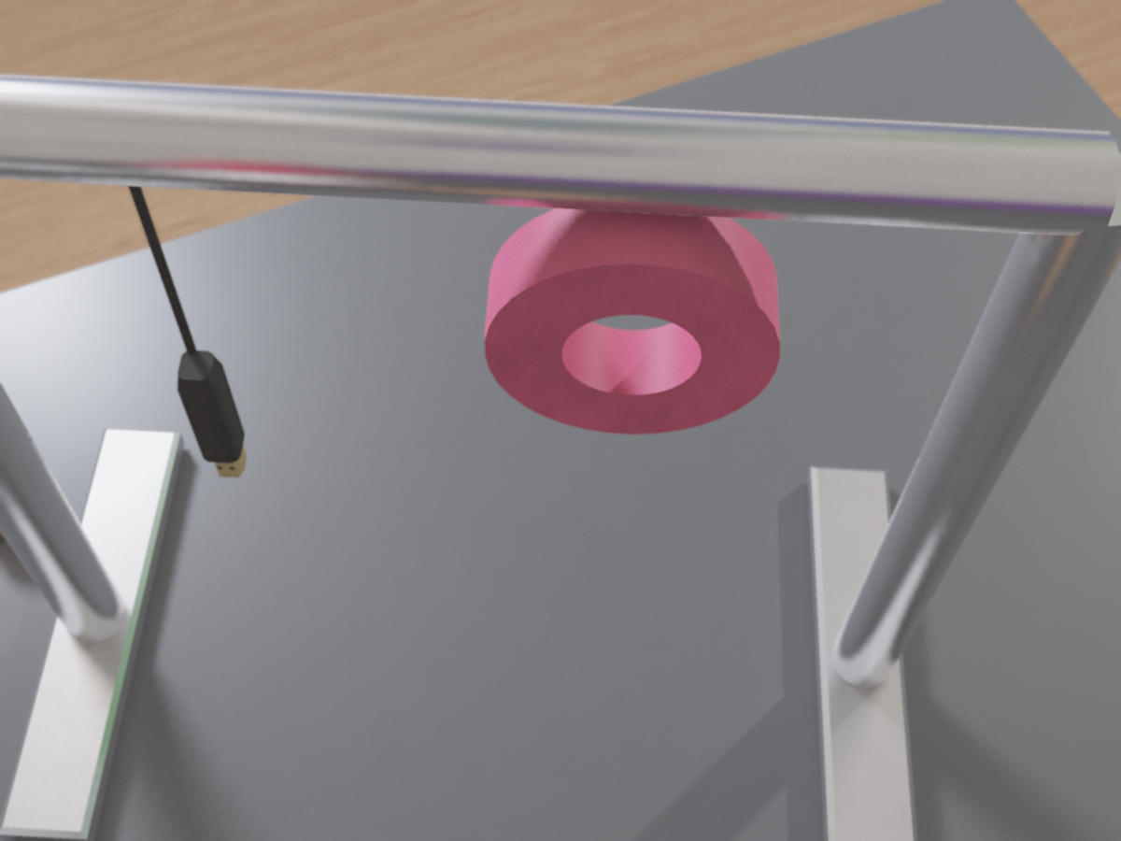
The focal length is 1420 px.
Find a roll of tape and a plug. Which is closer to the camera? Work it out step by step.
Roll of tape: at (638, 277), depth: about 30.3 cm
Plug: at (212, 412), depth: about 37.4 cm
Compare the depths: 30.3 < 37.4
Closer: roll of tape
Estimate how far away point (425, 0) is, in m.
1.844
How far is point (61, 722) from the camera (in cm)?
49.4
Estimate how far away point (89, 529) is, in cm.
53.4
